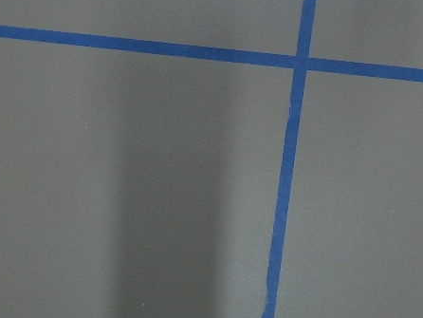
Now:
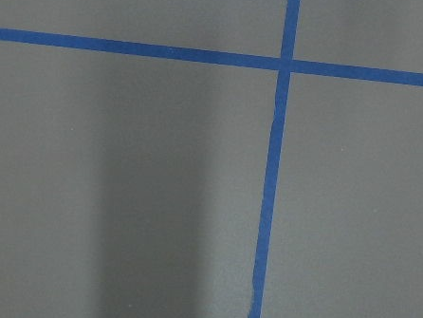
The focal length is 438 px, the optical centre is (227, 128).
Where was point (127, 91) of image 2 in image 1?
[142, 89]
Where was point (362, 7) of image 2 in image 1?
[380, 3]
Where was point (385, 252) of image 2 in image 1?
[403, 254]
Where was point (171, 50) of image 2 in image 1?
[185, 48]
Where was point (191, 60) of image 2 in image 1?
[205, 58]
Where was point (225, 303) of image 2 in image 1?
[239, 303]
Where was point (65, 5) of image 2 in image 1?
[81, 3]
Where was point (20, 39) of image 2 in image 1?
[37, 37]
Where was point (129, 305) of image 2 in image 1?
[143, 303]
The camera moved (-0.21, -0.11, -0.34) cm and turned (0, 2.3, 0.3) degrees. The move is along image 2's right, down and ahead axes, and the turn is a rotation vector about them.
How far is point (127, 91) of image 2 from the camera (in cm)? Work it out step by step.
Same point in image 1: (142, 89)
Lens distortion: small
Corrected for the turn = (142, 89) rotated by (0, -2.3, -0.3) degrees = (123, 89)
Parallax in x = 123 - 127 = -4 px, too small to triangulate
Estimated depth: about 37.3 cm
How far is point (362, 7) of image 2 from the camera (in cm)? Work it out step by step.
Same point in image 1: (380, 3)
Lens distortion: small
Corrected for the turn = (380, 3) rotated by (0, -2.3, -0.3) degrees = (360, 4)
Parallax in y = 4 - 7 = -3 px, too small to triangulate
Estimated depth: about 35.7 cm
